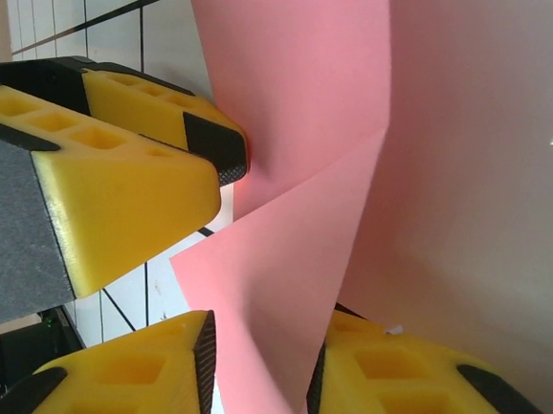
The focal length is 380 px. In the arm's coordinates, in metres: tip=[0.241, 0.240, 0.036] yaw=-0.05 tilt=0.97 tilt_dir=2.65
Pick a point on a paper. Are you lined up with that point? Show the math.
Paper: pixel (294, 26)
Going straight down, the gripper lands at: (331, 300)
Error right in the image ≈ -0.011 m
Error up in the image ≈ 0.080 m
Image right, in the arm's axes = (cos(yaw), sin(yaw)) = (cos(-0.05), sin(-0.05)) = (0.999, -0.050)
Image up, in the arm's axes = (-sin(yaw), cos(yaw)) = (0.050, 0.999)
Move = error right · image right + error up · image up = -0.011 · (0.999, -0.050) + 0.080 · (0.050, 0.999) = (-0.007, 0.080) m
Target = tip + move = (0.241, 0.240) + (-0.007, 0.080) = (0.234, 0.320) m
Distance to move = √((-0.007)² + 0.080²) = 0.080 m
Lined up (within 0.02 m)? 0.080 ≥ 0.02, so no
